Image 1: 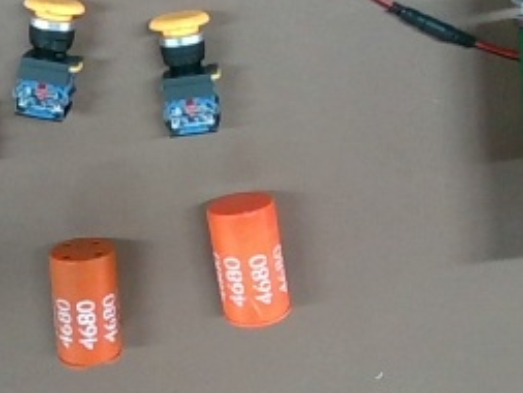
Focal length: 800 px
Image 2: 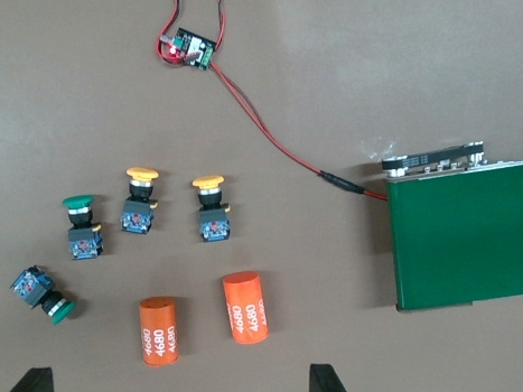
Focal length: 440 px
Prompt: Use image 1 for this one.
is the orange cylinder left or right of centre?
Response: left

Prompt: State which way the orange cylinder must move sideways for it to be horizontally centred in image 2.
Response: right

